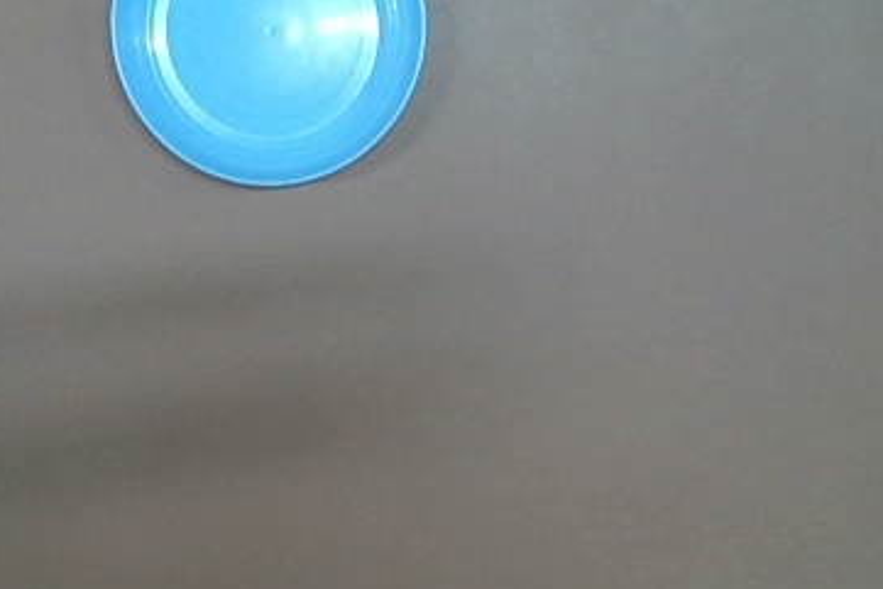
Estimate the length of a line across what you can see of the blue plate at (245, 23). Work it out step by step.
Physical size ≈ 19.6 cm
Opposite edges: (111, 23), (424, 23)
Size in the image = 424 − 111 = 313 px
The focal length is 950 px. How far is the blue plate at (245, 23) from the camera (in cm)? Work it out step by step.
Depth = focal length × physical size / size in the image = 950 × 19.6 / 313 = 59.5 cm
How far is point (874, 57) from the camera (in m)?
0.600
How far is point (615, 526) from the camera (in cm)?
66.8
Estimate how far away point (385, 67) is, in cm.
60.3
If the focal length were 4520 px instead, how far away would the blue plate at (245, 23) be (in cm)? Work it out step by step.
Depth = focal length × physical size / size in the image = 4520 × 19.6 / 313 = 283.0 cm
